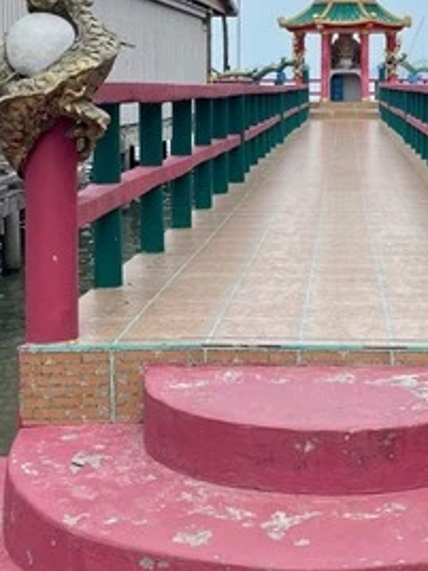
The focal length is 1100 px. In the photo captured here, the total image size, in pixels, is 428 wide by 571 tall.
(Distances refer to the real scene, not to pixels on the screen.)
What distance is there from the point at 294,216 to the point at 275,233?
932 millimetres

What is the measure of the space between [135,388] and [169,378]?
0.99ft

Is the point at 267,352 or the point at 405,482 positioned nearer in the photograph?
the point at 405,482

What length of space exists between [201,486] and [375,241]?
12.2 ft

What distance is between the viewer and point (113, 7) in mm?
24939

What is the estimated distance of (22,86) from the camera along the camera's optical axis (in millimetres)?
4689

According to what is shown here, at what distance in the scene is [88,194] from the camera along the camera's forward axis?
5.57 m

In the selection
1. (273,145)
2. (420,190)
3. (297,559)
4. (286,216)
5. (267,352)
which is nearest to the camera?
(297,559)

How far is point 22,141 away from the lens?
478cm

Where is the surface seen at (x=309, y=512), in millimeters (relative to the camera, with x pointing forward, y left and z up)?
(3721, -320, -741)

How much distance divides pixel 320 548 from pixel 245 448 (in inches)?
22.2

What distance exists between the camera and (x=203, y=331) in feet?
16.2

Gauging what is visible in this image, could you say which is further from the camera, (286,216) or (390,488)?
(286,216)

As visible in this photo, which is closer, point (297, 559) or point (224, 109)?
point (297, 559)

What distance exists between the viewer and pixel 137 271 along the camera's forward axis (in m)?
6.54

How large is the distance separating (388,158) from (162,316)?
33.3 ft

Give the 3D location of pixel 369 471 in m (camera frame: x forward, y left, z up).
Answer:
(3.84, -0.54, -0.63)

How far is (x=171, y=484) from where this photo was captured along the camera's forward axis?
159 inches

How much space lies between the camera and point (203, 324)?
16.7 feet

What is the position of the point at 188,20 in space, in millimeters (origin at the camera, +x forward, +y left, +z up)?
(33832, 823, 8241)

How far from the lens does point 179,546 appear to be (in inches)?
139

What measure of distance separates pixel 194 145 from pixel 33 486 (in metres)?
5.62

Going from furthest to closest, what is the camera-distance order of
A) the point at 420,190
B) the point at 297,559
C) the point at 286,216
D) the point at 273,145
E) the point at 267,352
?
the point at 273,145 > the point at 420,190 > the point at 286,216 > the point at 267,352 > the point at 297,559
